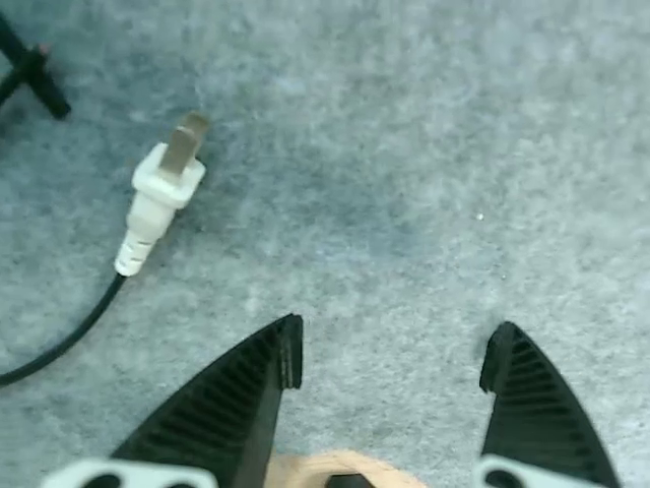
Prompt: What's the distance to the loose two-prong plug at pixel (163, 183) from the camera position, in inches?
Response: 4.5 in

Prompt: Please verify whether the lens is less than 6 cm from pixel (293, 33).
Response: nope

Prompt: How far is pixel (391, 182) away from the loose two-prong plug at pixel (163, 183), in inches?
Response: 2.5 in

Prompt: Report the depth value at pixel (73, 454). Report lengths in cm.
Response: 18.2 cm

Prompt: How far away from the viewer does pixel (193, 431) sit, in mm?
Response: 85 mm

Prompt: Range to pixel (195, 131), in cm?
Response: 11.6 cm

